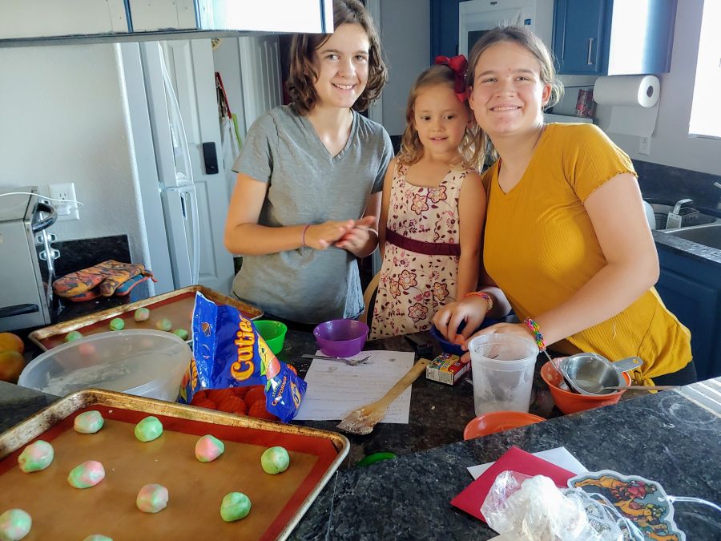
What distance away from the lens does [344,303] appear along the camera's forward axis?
1685 millimetres

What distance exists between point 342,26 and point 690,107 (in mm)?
1998

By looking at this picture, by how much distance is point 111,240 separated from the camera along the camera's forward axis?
1.92m

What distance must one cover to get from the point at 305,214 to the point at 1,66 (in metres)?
1.06

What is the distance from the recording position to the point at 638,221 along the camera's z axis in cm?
109

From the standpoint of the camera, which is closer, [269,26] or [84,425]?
[269,26]

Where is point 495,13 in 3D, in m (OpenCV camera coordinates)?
(0.82, -1.57, 3.37)

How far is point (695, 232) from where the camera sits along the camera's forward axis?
2.43m

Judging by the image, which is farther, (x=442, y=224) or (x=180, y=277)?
(x=180, y=277)

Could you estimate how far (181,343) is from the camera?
45.4 inches

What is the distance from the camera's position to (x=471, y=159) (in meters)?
1.55

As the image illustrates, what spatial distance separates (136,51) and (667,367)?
2.11 m

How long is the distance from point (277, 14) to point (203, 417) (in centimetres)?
53

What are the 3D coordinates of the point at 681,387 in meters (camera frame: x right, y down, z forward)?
(0.46, 0.17, 0.79)

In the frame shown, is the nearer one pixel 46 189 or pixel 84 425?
pixel 84 425

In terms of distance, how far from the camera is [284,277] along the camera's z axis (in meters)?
1.60

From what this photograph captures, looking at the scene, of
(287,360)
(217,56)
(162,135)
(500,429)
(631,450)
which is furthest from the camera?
(217,56)

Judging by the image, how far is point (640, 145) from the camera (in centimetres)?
287

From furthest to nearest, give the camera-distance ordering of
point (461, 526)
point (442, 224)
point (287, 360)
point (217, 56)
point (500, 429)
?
point (217, 56) > point (442, 224) > point (287, 360) > point (500, 429) > point (461, 526)

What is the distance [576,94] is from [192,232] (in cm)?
234

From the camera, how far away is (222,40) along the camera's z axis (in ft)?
12.0

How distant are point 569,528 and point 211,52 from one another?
3.38m

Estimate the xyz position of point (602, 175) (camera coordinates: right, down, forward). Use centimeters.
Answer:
(48, -19, 111)
